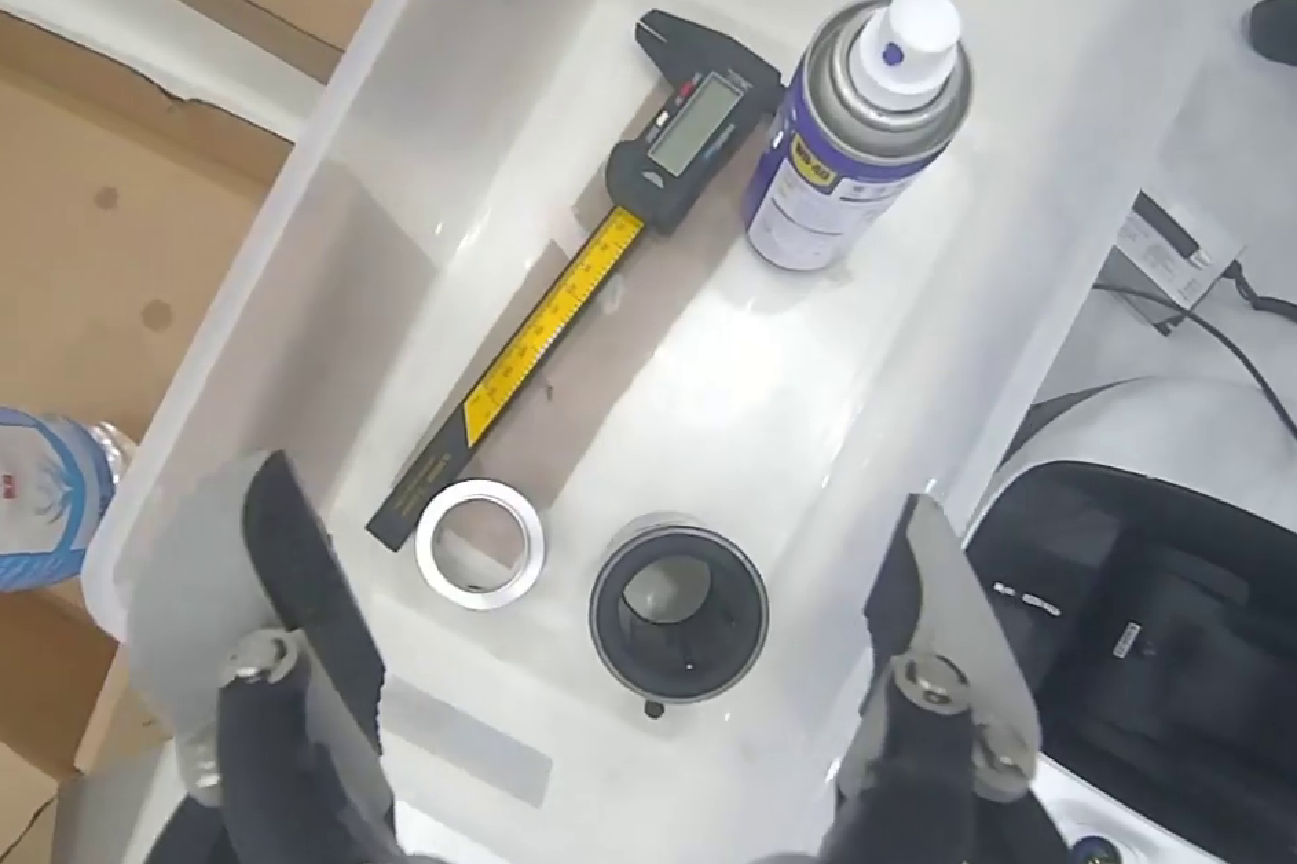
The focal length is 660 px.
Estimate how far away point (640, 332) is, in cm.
25.8
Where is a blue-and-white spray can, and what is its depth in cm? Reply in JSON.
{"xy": [879, 92], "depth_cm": 14.7}
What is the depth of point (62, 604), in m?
0.270
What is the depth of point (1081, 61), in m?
0.194
